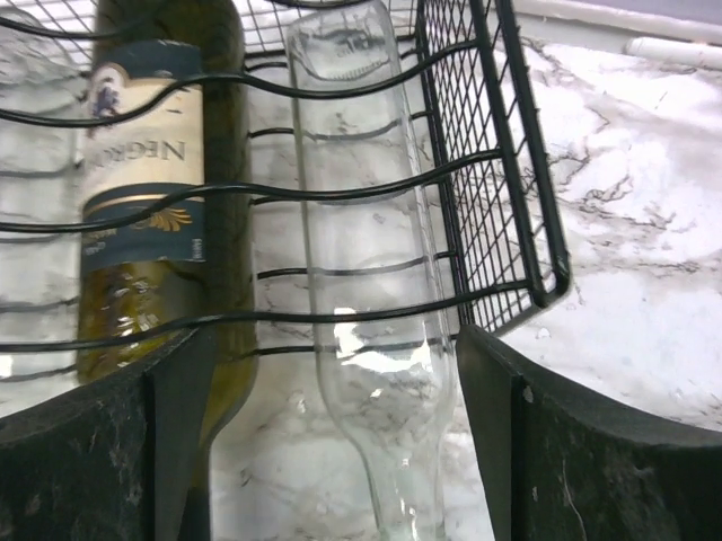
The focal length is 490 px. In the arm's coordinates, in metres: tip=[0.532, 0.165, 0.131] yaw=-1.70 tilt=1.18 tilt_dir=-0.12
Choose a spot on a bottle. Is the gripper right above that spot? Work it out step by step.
Bottle: at (143, 292)
Where the gripper would land: (351, 374)
Gap right in the picture ≈ -0.073 m
Gap up in the picture ≈ 0.022 m
Picture right, in the arm's axes = (cos(yaw), sin(yaw)) = (cos(-1.70), sin(-1.70)) = (-0.129, -0.992)
Picture up, in the arm's axes = (-sin(yaw), cos(yaw)) = (0.992, -0.129)
Move = gap right · picture right + gap up · picture up = -0.073 · (-0.129, -0.992) + 0.022 · (0.992, -0.129) = (0.031, 0.070) m
New position = tip + move = (0.532, 0.165) + (0.031, 0.070) = (0.563, 0.235) m
Length of the move = √(0.031² + 0.070²) = 0.077 m
Lined up (within 0.02 m)? 0.077 ≥ 0.02, so no
